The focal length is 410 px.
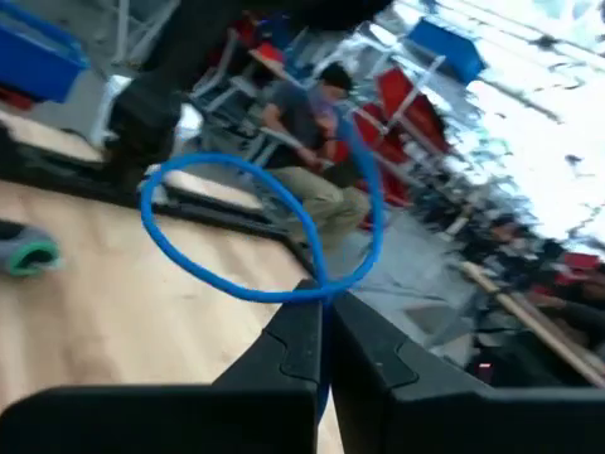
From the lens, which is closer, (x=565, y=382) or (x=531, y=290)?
(x=565, y=382)

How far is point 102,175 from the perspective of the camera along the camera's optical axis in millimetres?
545

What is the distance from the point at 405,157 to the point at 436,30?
97.8cm

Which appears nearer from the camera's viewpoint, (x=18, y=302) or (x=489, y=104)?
(x=18, y=302)

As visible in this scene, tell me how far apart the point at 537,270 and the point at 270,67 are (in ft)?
9.340

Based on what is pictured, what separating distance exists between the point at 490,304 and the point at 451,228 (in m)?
1.887

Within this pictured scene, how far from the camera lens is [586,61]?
11.476ft

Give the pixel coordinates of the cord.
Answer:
[209, 271]

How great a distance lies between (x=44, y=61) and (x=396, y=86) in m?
2.368

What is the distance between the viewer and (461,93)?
3324 millimetres

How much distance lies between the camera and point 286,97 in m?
2.466

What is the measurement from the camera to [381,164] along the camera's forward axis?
3.423m

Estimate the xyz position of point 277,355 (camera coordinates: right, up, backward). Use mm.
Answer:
(-4, -21, -66)

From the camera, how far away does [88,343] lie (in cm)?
34.7

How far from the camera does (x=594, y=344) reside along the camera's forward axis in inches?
101.04

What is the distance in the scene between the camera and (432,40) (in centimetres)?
303.3

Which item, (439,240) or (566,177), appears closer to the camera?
(566,177)

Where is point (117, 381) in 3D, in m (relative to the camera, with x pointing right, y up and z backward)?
(-0.157, -0.131, -0.336)
